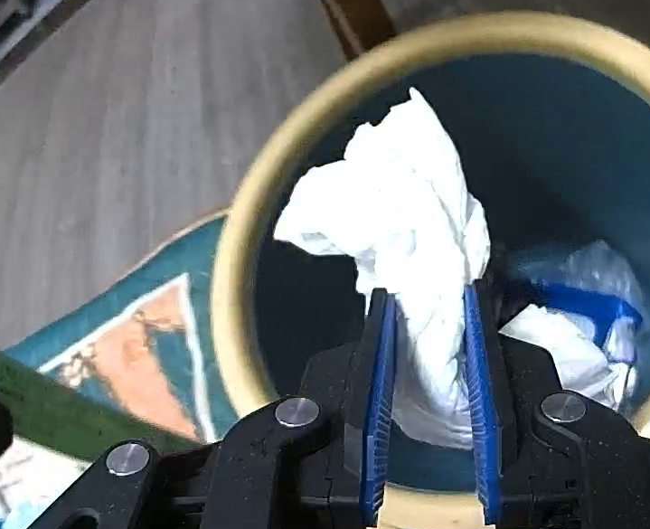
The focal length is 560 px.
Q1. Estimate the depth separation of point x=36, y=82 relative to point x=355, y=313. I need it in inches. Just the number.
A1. 39.7

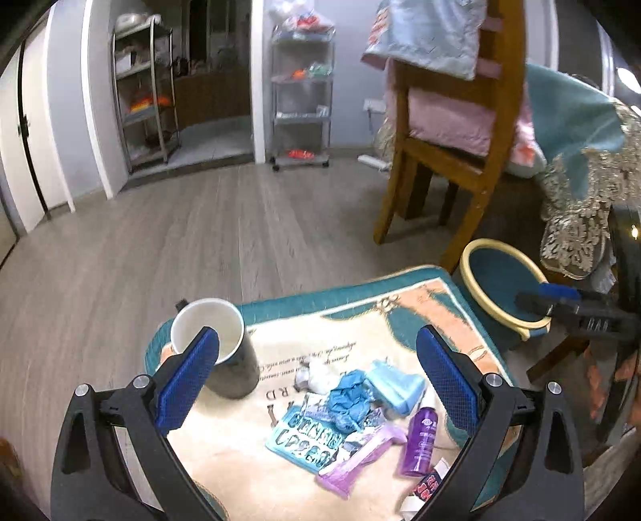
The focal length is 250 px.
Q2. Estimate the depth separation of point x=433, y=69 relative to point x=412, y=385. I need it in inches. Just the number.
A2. 2.7

